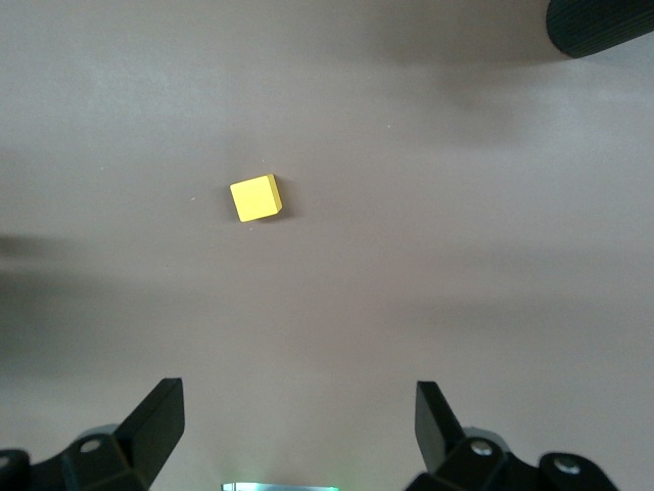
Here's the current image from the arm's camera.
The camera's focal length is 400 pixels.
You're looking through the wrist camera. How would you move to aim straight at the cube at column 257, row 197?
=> 3.0 inches to the left / 3.2 inches up
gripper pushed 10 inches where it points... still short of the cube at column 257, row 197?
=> Yes
